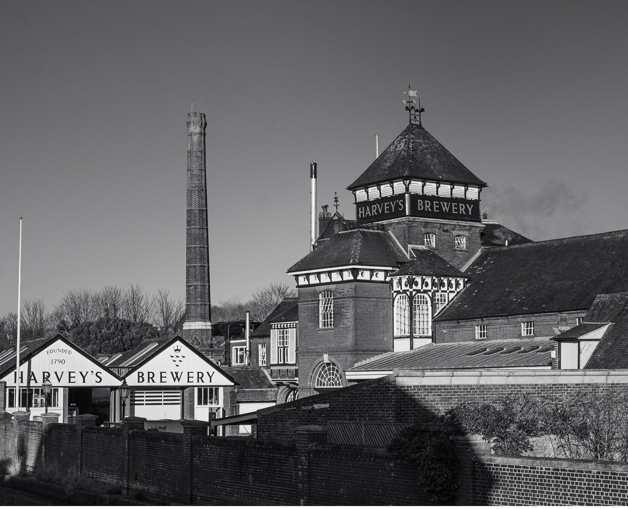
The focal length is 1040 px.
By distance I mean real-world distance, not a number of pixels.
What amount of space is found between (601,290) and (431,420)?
1786 centimetres

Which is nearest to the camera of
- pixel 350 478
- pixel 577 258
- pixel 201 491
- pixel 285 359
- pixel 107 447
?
pixel 350 478

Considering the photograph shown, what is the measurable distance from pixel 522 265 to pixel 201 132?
1126 inches

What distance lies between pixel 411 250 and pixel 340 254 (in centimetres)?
326

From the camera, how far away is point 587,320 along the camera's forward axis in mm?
35102

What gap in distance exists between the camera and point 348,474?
19.8m

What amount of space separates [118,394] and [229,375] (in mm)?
5917

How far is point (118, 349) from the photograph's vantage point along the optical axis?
3085 inches

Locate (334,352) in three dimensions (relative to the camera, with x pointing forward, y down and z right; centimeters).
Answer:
(4606, 433, 92)

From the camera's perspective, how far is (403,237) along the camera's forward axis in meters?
47.9

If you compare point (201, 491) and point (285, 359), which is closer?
point (201, 491)

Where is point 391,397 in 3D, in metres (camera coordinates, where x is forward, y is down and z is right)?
(26.42, 3.63, 1.96)

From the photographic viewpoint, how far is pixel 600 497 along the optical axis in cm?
1587

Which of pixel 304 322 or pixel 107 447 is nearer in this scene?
pixel 107 447

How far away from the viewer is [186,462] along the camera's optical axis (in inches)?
979

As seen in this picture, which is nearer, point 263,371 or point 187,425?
point 187,425

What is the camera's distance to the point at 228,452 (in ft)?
77.3

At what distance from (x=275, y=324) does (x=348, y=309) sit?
13.3 metres

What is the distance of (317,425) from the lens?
81.0 feet

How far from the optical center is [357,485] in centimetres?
1954

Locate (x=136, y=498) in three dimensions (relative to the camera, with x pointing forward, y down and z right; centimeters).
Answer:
(2592, 604, -440)

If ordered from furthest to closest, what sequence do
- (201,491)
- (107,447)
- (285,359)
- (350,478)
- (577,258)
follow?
(285,359) → (577,258) → (107,447) → (201,491) → (350,478)

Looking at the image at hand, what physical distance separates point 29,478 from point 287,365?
2769 centimetres
